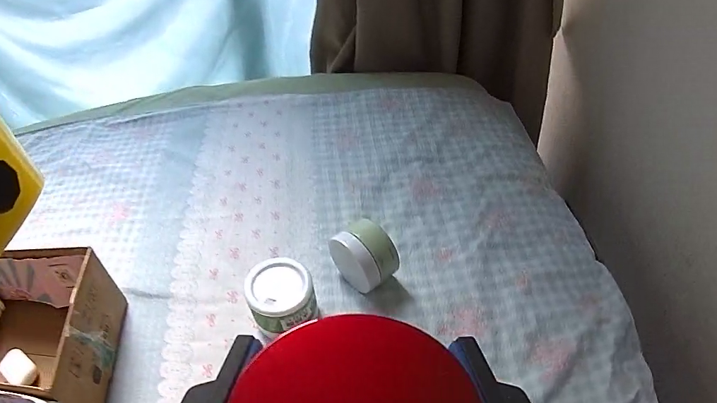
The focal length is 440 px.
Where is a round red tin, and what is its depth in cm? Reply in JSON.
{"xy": [352, 390], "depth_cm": 8.2}
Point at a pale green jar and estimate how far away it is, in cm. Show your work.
Location: (366, 253)
Edges: (346, 229), (384, 282)
Size in pixels = sqrt((384 - 346)^2 + (282 - 229)^2) = 65 px
True size ≈ 6.5 cm
Distance = focal length * true size / size in pixels = 440 * 6.5 / 65 = 44.0 cm
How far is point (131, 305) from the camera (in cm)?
45.9
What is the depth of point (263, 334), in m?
0.438
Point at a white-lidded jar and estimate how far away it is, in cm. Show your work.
Location: (280, 295)
Edges: (249, 309), (311, 278)
Size in pixels = sqrt((311 - 249)^2 + (309 - 278)^2) = 69 px
True size ≈ 6.7 cm
Distance = focal length * true size / size in pixels = 440 * 6.7 / 69 = 42.7 cm
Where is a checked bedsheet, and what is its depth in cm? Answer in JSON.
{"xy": [422, 149], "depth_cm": 61.9}
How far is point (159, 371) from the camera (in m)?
0.406
